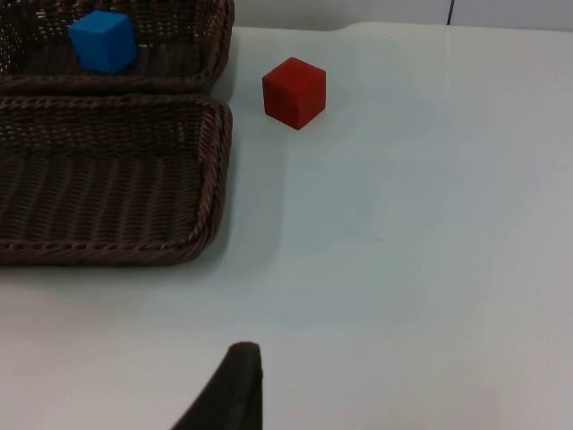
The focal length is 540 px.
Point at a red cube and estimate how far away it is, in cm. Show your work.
Position in the image: (295, 87)
Opposite edges: (263, 79), (325, 106)
Apparent span = √((325 - 263)² + (106 - 79)²) = 68 px
True span ≈ 7.7 cm
Depth = focal length · true span / apparent span = 540 · 7.7 / 68 = 61.1 cm
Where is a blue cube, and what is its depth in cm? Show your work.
Position in the image: (102, 36)
Opposite edges: (77, 53), (132, 31)
Apparent span = √((132 - 77)² + (53 - 31)²) = 59 px
True span ≈ 6.8 cm
Depth = focal length · true span / apparent span = 540 · 6.8 / 59 = 62.2 cm
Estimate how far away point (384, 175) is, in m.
0.545
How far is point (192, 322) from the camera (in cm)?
44.3
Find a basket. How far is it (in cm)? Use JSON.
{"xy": [112, 181], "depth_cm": 53.3}
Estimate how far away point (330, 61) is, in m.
0.675
